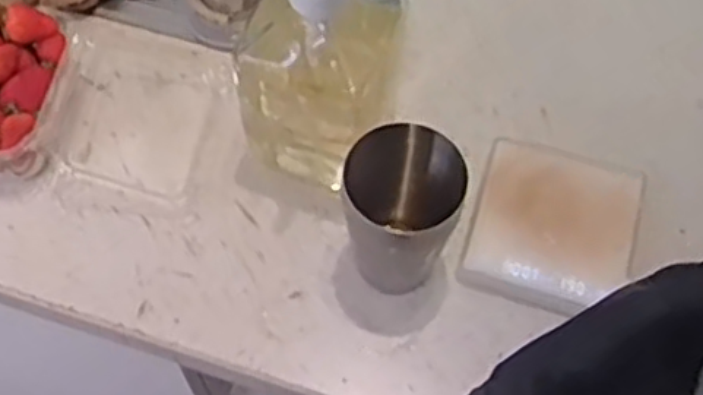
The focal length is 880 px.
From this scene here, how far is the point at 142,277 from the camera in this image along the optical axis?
2.182 ft

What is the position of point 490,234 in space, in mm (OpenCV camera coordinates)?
(103, 28, 657)

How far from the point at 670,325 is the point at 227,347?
1.157ft

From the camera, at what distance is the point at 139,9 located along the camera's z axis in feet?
2.54

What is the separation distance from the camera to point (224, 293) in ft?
2.16

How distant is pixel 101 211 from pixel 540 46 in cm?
39.1

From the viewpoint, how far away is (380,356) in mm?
638

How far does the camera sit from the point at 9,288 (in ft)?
2.15

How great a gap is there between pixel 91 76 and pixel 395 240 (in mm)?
328

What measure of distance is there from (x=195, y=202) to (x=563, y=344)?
14.81 inches

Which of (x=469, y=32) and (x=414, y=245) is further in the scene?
(x=469, y=32)

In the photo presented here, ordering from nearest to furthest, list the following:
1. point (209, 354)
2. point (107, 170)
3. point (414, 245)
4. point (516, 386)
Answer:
point (516, 386) → point (414, 245) → point (209, 354) → point (107, 170)

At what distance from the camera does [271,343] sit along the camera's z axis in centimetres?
64.0

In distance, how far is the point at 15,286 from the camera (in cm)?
65.7

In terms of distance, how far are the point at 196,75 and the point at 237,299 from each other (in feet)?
0.66

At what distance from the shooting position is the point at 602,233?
2.138 feet

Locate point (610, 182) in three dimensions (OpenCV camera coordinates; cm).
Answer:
(19.6, -1.2, 67.4)

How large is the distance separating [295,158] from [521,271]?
18.8 cm

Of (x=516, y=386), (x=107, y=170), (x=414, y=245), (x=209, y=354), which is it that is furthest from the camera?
(x=107, y=170)

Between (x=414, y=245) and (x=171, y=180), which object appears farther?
(x=171, y=180)

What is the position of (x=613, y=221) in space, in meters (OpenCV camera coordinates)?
(0.193, 0.018, 0.656)

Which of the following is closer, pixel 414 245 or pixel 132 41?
pixel 414 245

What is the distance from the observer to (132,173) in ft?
2.30
